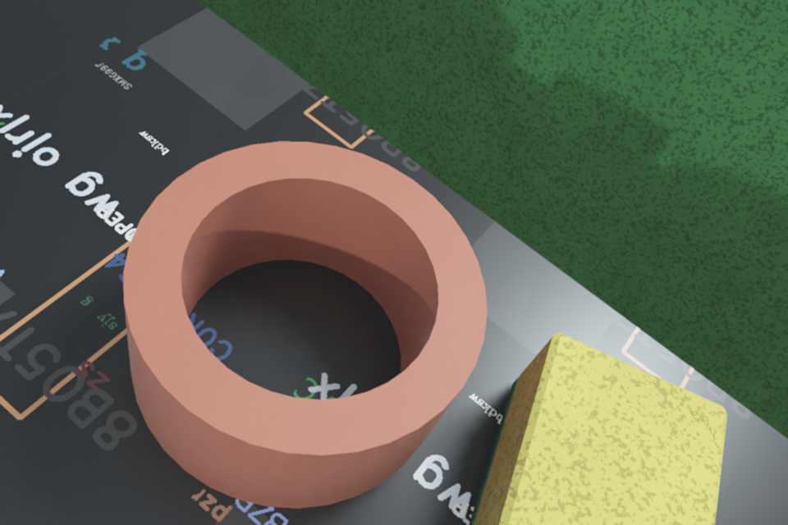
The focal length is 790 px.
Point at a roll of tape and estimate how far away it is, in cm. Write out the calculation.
Position in the image: (335, 232)
Edges: (288, 142), (325, 504)
Size in the image = √((325 - 288)² + (504 - 142)²) = 364 px
True size ≈ 11.5 cm
Distance = focal length · true size / size in the image = 790 · 11.5 / 364 = 25.0 cm
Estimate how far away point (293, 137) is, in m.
0.323
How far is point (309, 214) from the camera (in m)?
0.267
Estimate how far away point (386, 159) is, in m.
0.328
